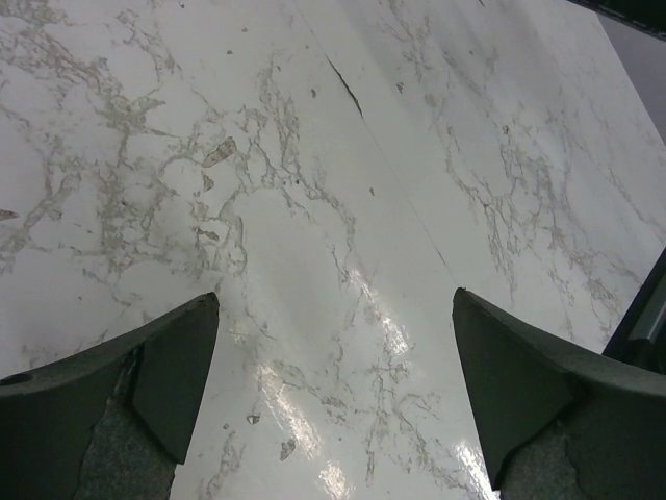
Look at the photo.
Report the depth value at the point at [515, 143]. [inches] Leave out the unit.
Answer: 15.5
What's the distance from my viewpoint to the point at [194, 63], in inches? Leave out the unit.
Answer: 9.5
the point at [69, 295] or the point at [165, 357] nearer to camera
Answer: point at [165, 357]
How far into the scene is the point at [221, 441], counting from the camera, in inches? Leave out the unit.
Answer: 7.8
